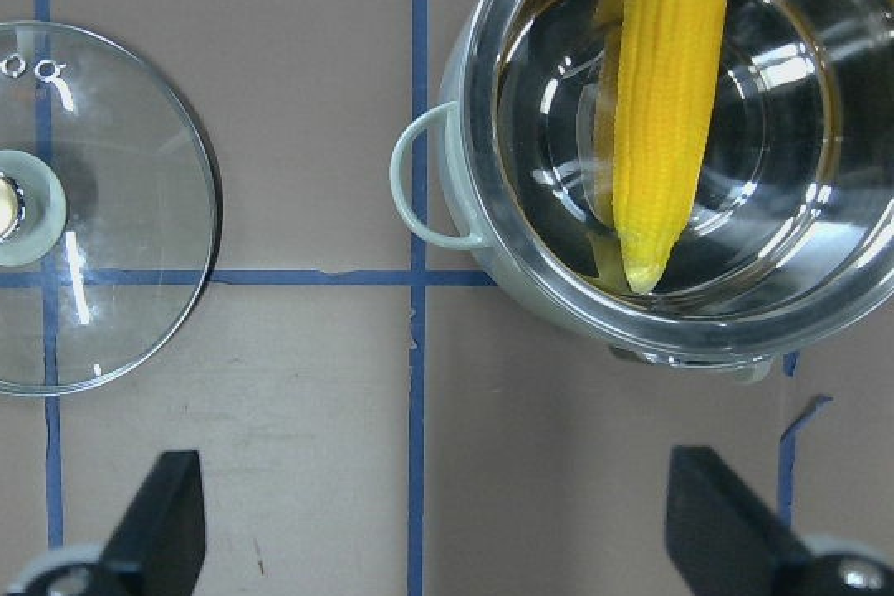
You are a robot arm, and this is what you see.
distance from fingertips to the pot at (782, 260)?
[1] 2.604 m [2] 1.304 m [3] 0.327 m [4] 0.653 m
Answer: [3]
